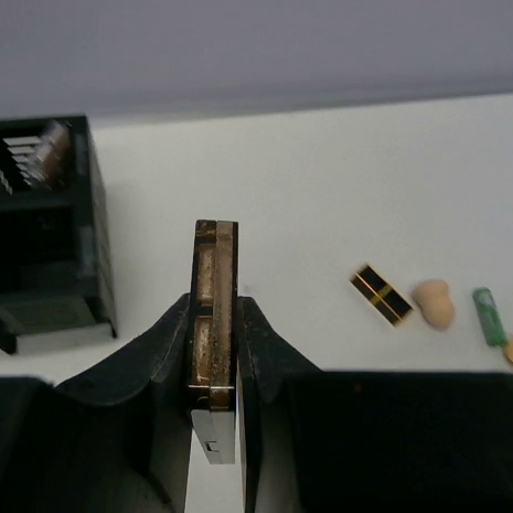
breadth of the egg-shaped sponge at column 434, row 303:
0.037 metres
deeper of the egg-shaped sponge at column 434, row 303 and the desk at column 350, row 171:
The desk
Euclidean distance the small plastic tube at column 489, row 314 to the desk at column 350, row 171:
0.247 metres
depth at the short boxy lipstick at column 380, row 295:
0.483 metres
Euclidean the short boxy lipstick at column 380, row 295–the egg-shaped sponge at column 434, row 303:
0.061 metres
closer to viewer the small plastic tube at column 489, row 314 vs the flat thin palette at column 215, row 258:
The flat thin palette
